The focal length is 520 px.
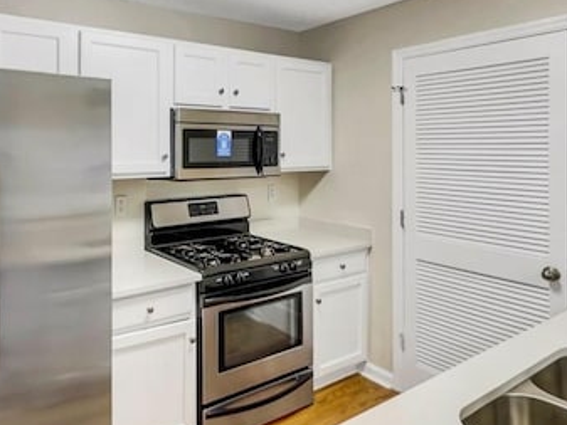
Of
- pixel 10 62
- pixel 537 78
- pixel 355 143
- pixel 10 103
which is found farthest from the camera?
pixel 355 143

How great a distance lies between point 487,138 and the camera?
9.54ft

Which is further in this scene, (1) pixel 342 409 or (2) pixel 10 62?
(1) pixel 342 409

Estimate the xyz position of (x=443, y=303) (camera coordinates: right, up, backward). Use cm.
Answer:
(88, -53, -312)

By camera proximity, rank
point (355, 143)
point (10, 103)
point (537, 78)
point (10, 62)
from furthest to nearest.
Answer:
point (355, 143), point (537, 78), point (10, 62), point (10, 103)

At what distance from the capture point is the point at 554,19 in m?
2.69

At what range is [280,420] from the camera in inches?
115

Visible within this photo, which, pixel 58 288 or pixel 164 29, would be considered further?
pixel 164 29

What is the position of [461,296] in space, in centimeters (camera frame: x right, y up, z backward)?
(96, -48, -305)

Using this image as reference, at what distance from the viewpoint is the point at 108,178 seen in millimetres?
1852

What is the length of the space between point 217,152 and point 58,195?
136cm

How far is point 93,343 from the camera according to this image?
1.82 metres

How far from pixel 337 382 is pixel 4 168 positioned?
2.55m

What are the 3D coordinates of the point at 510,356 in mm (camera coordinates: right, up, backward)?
(656, -434, -1636)

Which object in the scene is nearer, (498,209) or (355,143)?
(498,209)

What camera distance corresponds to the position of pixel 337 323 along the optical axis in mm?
3317

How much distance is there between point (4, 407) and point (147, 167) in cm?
143

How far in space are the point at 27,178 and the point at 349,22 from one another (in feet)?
8.23

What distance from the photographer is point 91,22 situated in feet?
9.05

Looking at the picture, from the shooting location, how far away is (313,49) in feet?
12.4

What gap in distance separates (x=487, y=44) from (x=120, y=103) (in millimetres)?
1853

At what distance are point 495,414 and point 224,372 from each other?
1.54 metres

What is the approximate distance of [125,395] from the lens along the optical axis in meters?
2.23
